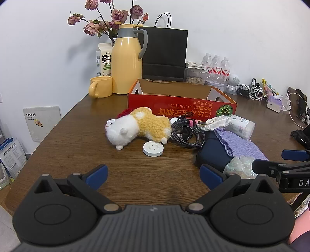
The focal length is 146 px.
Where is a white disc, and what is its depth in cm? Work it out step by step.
Location: (153, 148)
Edges: (142, 147), (163, 151)
Size in pixels = √((163 - 142)² + (151 - 147)²) = 21 px
Actual size ≈ 4.2 cm
Distance = focal length × actual size / size in pixels = 146 × 4.2 / 21 = 29.2 cm
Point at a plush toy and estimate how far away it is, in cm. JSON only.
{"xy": [137, 128], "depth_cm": 29.8}
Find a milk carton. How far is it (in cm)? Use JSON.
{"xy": [103, 57], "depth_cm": 59.1}
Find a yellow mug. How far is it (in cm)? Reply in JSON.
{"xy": [101, 86], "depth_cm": 53.9}
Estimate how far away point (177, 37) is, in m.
0.62
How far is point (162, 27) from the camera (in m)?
0.68
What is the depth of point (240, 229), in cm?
3.9
